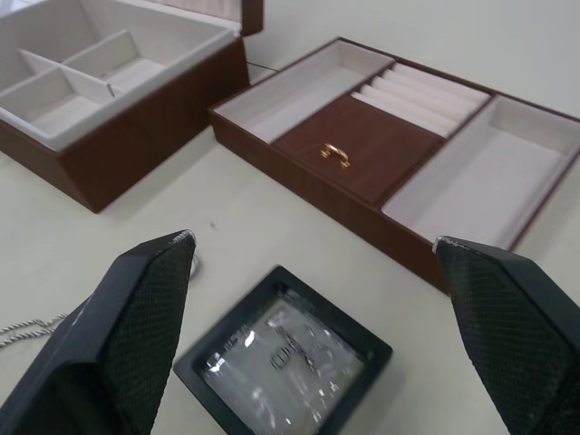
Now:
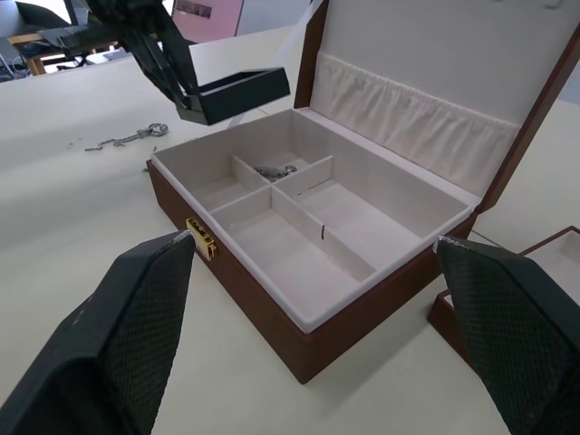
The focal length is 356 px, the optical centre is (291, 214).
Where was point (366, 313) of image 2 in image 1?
[135, 135]
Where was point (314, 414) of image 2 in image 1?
[106, 230]
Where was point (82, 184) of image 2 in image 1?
out of view
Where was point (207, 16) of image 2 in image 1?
out of view
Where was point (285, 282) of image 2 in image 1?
hidden
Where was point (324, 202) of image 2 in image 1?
[129, 76]
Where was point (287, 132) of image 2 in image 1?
[82, 19]
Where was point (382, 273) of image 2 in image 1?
[135, 92]
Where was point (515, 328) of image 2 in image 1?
on the gripper
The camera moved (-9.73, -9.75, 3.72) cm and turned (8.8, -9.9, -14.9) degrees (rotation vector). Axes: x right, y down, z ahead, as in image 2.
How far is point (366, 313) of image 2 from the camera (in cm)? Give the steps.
In image 1: (135, 135)
Lens distortion: small
Corrected for the turn = (135, 135) rotated by (-8.8, 9.9, 14.9) degrees = (223, 166)
Disparity in y = 166 - 313 = -147 px
Pixels from centre = 166 - 214 = -48 px
Depth = (focal length * move down - pixels from centre * move ahead) / disparity = (356 * (-9.75) - (-48) * 3.72) / (-147) = (-3471 - (-178.56)) / (-147) = -3292.44 / (-147) = 22.4 cm
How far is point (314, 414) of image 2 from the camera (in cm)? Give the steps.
In image 1: (106, 230)
Lens distortion: small
Corrected for the turn = (106, 230) rotated by (-8.8, 9.9, 14.9) degrees = (172, 244)
Disparity in y = 244 - 414 = -170 px
Pixels from centre = 244 - 214 = 30 px
Depth = (focal length * move down - pixels from centre * move ahead) / disparity = (356 * (-9.75) - 30 * 3.72) / (-170) = (-3471 - 111.6) / (-170) = -3582.6 / (-170) = 21.1 cm
